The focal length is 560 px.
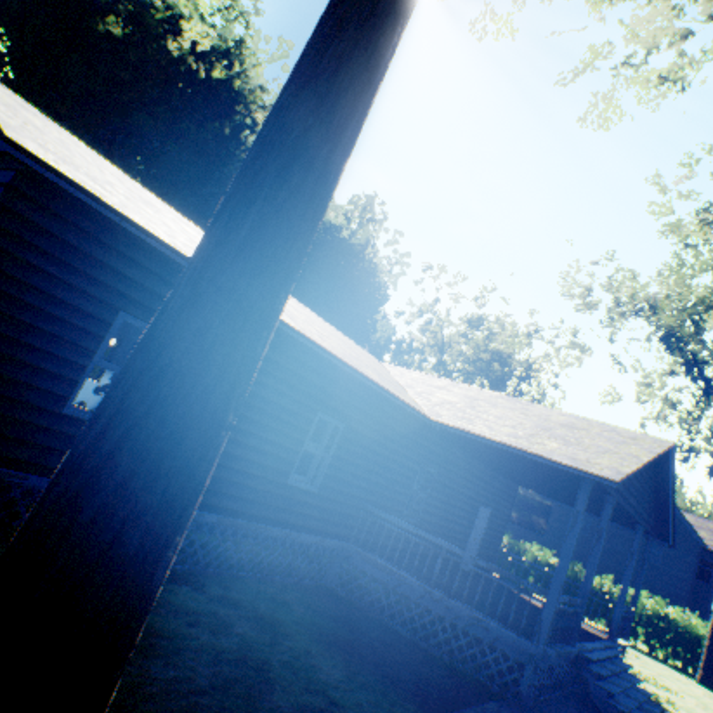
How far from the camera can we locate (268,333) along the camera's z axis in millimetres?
3258

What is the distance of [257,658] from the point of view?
8184mm

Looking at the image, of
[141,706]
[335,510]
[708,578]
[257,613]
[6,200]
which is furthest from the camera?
[708,578]

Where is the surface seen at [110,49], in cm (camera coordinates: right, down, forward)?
(-1721, -2164, 3816)

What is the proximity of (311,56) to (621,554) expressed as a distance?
4492 cm

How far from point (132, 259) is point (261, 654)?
19.5 ft

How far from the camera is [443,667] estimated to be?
11291mm

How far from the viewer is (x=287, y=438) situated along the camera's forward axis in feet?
38.2

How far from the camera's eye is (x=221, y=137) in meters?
39.6

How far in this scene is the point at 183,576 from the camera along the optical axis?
1013 centimetres

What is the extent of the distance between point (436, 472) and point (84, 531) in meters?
14.7

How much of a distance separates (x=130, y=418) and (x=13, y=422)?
5.89 metres

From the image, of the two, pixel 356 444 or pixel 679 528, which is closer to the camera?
pixel 356 444

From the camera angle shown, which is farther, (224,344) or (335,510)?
(335,510)

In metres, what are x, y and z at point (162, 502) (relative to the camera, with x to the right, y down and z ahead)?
(-0.95, 0.70, 2.90)

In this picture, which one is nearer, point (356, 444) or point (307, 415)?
point (307, 415)

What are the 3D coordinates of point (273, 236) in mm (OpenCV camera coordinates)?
(-470, -696, 3161)

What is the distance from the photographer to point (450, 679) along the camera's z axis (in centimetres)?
1083

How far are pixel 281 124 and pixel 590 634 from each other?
18437mm

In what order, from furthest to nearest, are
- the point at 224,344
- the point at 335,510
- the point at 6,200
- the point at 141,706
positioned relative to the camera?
the point at 335,510 → the point at 6,200 → the point at 141,706 → the point at 224,344

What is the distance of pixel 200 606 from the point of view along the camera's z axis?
30.3ft

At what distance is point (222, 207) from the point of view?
10.5 feet

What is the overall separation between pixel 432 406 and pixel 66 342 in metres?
9.16
